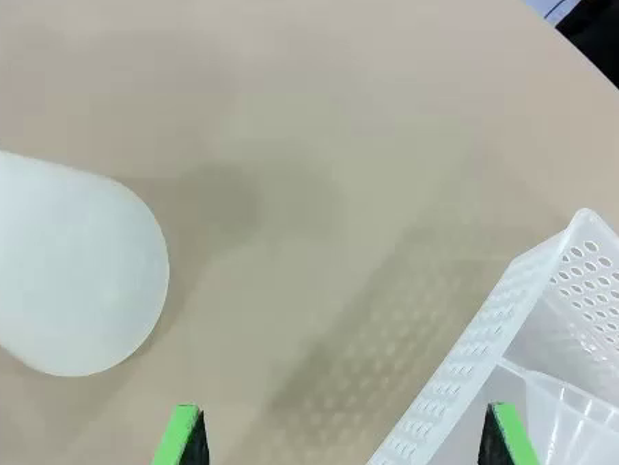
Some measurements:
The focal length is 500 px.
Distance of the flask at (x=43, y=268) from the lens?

Approx. 13.8 centimeters.

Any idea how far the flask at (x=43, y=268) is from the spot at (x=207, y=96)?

Approx. 17.0 centimeters.

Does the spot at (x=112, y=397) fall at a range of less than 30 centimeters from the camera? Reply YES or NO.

YES.

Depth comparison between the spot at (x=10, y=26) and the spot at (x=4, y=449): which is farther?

The spot at (x=10, y=26).

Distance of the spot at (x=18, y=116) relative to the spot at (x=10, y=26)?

Approx. 7.5 centimeters.

